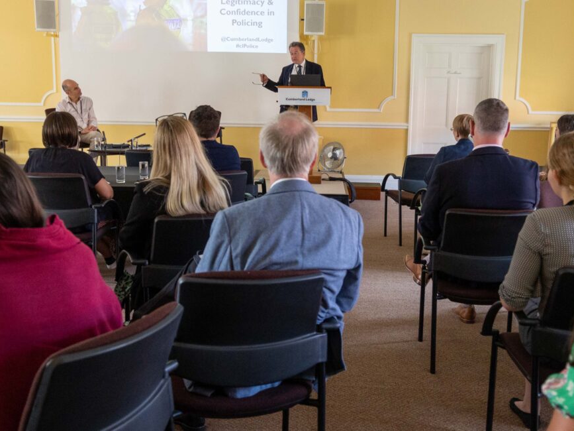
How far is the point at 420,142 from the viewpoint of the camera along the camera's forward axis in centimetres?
873

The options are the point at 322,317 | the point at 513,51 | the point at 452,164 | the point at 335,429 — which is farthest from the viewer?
the point at 513,51

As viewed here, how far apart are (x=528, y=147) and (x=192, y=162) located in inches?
271

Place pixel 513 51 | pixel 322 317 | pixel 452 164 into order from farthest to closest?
pixel 513 51 > pixel 452 164 > pixel 322 317

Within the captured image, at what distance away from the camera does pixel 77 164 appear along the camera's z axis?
3981mm

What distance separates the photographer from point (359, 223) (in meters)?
2.09

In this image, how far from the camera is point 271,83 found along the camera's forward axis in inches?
309

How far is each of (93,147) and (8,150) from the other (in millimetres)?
3332

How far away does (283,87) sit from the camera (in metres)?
6.89

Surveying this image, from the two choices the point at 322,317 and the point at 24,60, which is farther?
the point at 24,60

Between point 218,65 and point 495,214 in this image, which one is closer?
point 495,214

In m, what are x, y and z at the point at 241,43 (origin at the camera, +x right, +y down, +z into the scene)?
(-0.58, -2.20, 8.36)

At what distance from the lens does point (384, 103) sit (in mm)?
8577

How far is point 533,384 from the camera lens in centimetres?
210

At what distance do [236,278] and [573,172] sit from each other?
4.18 feet

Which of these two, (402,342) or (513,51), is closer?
(402,342)

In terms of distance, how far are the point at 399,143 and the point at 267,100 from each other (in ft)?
6.08

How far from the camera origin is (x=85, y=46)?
8.40 meters

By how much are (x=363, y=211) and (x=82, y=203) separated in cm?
395

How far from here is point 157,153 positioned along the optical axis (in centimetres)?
299

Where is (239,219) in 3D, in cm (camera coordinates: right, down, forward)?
(-14, 1, 193)

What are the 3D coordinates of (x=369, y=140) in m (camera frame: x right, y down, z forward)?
(1.11, -1.00, 8.73)

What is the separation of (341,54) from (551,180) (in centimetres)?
640
